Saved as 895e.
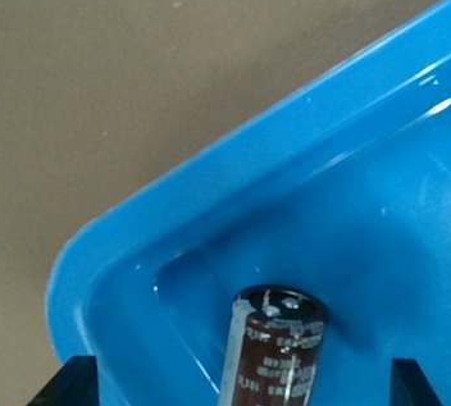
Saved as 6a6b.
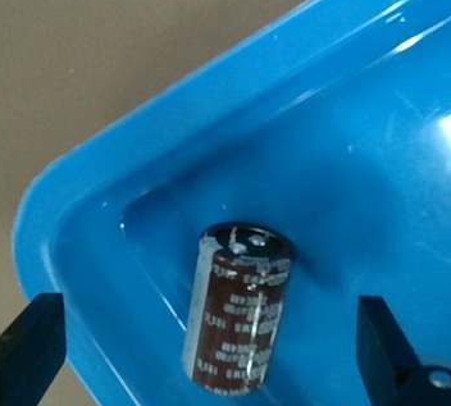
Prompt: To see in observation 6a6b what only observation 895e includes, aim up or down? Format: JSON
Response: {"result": "up"}

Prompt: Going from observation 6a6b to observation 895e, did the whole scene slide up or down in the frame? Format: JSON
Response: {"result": "down"}

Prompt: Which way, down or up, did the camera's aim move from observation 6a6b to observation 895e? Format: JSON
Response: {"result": "up"}

